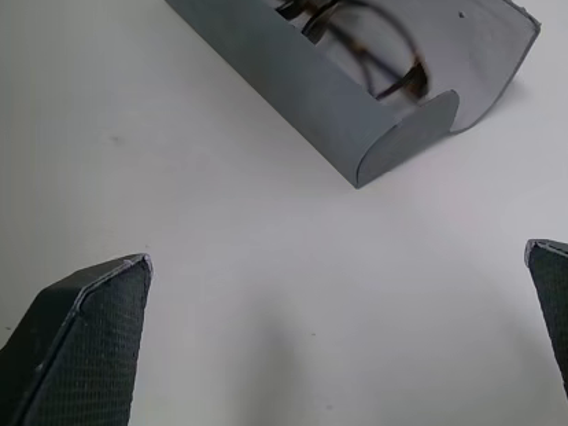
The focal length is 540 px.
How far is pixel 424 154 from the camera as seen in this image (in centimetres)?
23.8

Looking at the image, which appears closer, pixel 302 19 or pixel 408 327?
pixel 408 327

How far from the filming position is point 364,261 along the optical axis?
0.646 ft

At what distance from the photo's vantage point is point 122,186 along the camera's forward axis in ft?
0.67

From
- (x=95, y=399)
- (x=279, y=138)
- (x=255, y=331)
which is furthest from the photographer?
(x=279, y=138)

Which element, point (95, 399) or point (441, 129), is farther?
point (441, 129)

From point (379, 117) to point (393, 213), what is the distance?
0.04 meters

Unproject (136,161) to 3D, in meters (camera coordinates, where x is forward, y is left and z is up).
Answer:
(0.212, 0.057, 0.020)

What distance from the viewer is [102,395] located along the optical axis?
75mm

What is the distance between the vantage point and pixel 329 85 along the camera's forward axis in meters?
0.21

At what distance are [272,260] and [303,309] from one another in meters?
0.02

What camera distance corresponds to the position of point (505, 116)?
0.26 meters

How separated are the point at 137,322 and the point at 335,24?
230mm

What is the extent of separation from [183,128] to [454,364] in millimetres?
141

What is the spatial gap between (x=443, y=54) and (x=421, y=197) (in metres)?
0.09

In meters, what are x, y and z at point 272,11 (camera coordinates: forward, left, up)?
(0.229, 0.005, 0.084)

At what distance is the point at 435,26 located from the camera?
0.27 metres

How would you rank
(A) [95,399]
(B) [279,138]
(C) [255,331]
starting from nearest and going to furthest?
1. (A) [95,399]
2. (C) [255,331]
3. (B) [279,138]

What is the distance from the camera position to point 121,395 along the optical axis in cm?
8.3

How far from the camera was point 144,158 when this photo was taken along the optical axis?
8.41 inches

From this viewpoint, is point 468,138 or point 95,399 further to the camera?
point 468,138

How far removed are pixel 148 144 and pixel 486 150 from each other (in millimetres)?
148

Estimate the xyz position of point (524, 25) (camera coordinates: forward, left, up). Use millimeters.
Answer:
(241, -107, 83)
